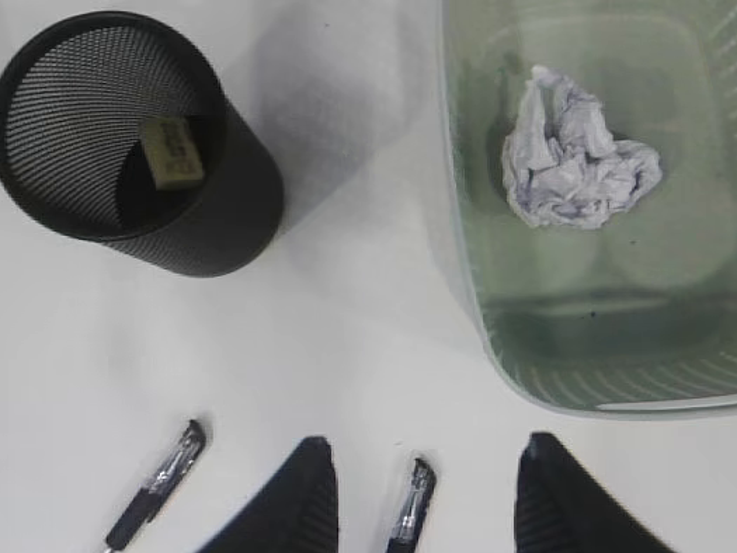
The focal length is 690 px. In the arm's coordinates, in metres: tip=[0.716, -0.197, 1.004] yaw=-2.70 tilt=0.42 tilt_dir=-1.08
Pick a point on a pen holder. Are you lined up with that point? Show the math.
Pen holder: pixel (100, 73)
Where the gripper would land: (423, 360)
Gap right in the picture ≈ -0.127 m
Gap up in the picture ≈ 0.118 m
Picture right, in the arm's axes = (cos(yaw), sin(yaw)) = (cos(-2.70), sin(-2.70)) = (-0.904, -0.427)
Picture up, in the arm's axes = (-sin(yaw), cos(yaw)) = (0.427, -0.904)
Move = gap right × picture right + gap up × picture up = -0.127 × (-0.904, -0.427) + 0.118 × (0.427, -0.904) = (0.165, -0.052) m
Target = tip + move = (0.716, -0.197) + (0.165, -0.052) = (0.881, -0.249) m
Distance to move = √(0.165² + (-0.052)²) = 0.173 m
Lined up (within 0.02 m)? 0.173 ≥ 0.02, so no
